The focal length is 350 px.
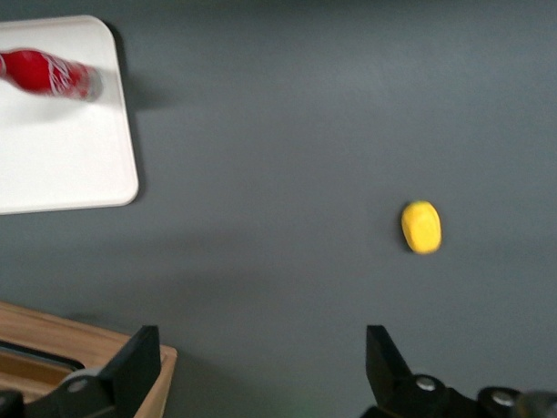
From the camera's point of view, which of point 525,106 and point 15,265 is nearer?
point 525,106

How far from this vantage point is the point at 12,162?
52.7cm

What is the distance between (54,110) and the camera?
51.2 centimetres

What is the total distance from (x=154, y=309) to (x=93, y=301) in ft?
0.33

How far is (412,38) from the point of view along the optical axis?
489 mm

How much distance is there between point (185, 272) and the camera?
0.57m

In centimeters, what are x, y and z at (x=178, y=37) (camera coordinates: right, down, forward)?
(-14.0, -24.1, 49.3)

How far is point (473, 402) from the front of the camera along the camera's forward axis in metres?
0.09

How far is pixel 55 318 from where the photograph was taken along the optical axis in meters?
0.58

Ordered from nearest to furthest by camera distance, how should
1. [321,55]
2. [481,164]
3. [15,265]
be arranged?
[321,55] → [481,164] → [15,265]

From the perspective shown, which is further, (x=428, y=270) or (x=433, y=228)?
(x=428, y=270)

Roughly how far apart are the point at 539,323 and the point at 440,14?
52.6 cm

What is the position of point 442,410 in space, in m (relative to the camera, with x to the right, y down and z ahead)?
(0.041, 0.050, 0.085)

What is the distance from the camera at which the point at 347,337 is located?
59.3 centimetres

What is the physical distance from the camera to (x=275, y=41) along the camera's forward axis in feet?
1.61

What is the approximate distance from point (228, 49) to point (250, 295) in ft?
1.24

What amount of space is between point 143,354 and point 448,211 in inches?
20.66

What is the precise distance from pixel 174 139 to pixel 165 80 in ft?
0.28

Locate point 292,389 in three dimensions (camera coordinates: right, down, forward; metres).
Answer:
(0.025, 0.320, 0.615)

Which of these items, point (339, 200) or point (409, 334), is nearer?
point (339, 200)

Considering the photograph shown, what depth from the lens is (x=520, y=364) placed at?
604mm

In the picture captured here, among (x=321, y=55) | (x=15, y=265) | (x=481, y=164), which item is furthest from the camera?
(x=15, y=265)

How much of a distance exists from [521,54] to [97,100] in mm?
611
